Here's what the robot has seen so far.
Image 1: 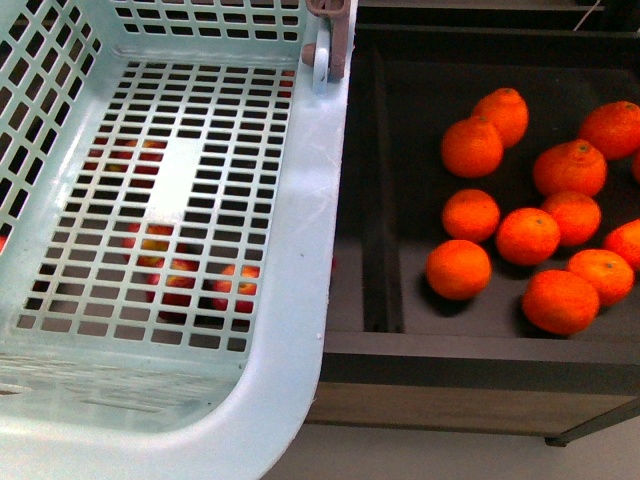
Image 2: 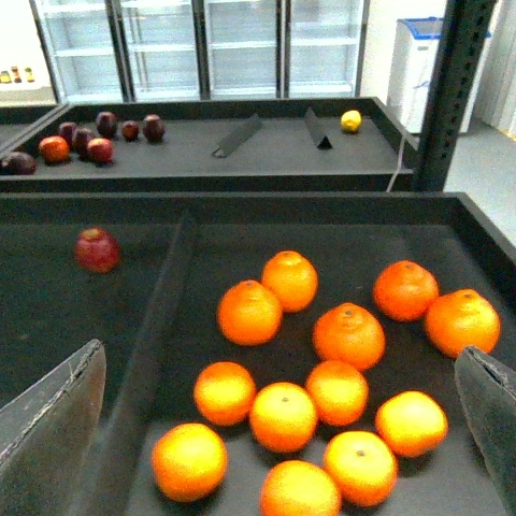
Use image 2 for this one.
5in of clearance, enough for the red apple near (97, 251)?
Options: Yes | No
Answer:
Yes
